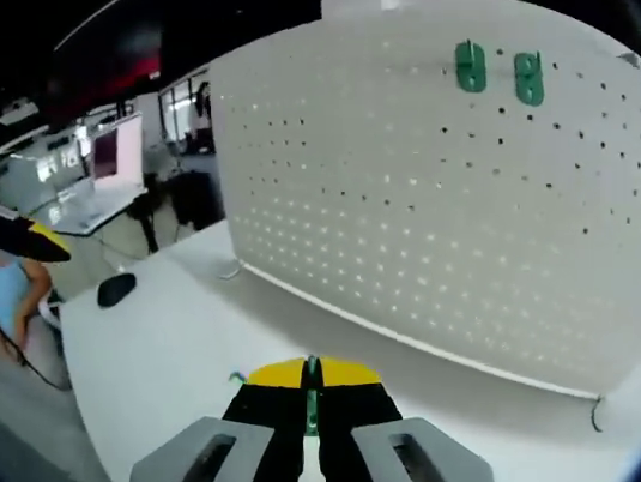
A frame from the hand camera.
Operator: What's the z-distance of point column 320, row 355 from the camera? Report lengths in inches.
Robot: About 11.5 in from the camera.
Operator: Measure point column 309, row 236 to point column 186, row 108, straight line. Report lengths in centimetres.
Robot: 619.3 cm or so.
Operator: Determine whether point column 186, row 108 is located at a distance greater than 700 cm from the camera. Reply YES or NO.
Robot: NO
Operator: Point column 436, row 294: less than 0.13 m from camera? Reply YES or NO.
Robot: NO
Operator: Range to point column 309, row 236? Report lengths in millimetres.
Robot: Estimated at 330 mm.
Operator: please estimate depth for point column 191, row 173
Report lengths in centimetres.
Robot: 242.6 cm.
